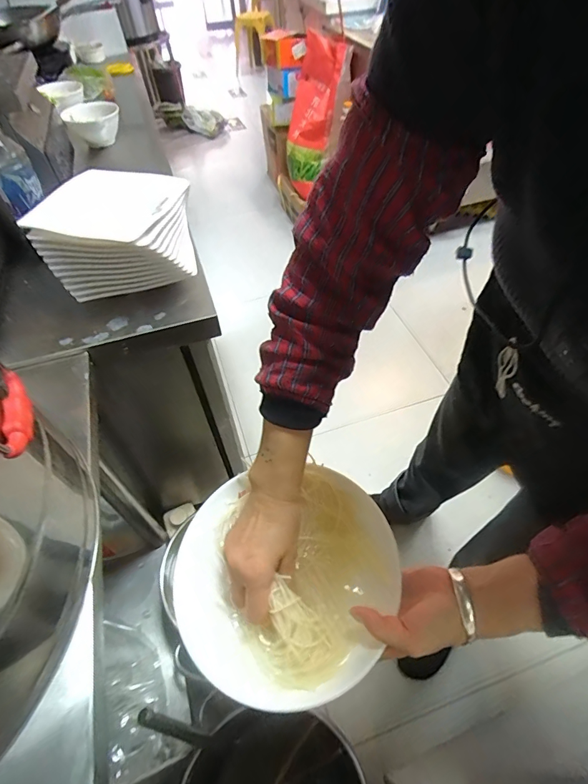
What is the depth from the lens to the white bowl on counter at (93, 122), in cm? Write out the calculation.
Edges: (60, 117), (119, 117)
Real size parallel to the image plane ≈ 16.3 cm
Size in the image = 119 - 60 = 59 px
Focal length ≈ 400 px
Depth = focal length · real size / size in the image = 400 · 16.3 / 59 = 110.5 cm
